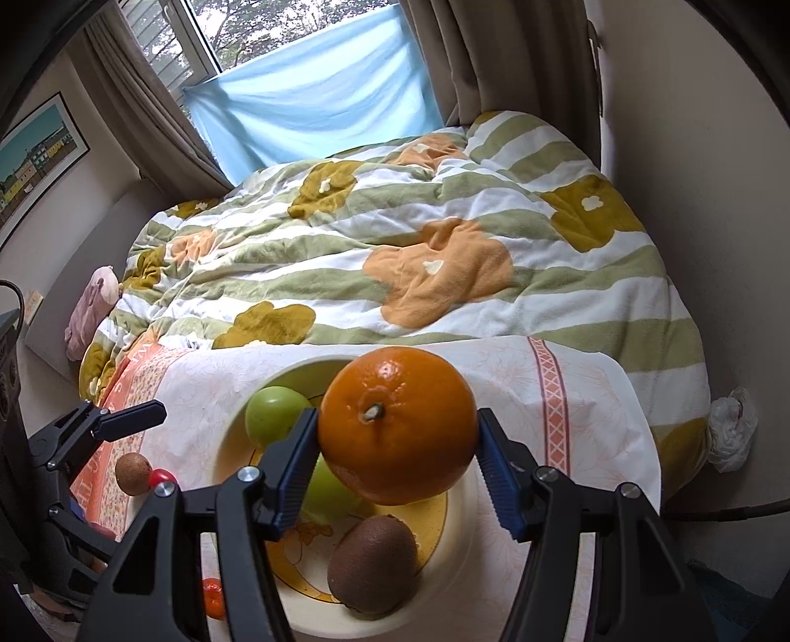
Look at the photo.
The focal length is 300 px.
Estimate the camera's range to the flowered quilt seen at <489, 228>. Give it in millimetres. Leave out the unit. 526
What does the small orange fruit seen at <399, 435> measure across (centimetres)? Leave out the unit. 5.6
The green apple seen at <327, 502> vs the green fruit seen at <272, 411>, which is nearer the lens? green apple
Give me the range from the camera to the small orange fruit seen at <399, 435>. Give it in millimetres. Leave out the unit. 88
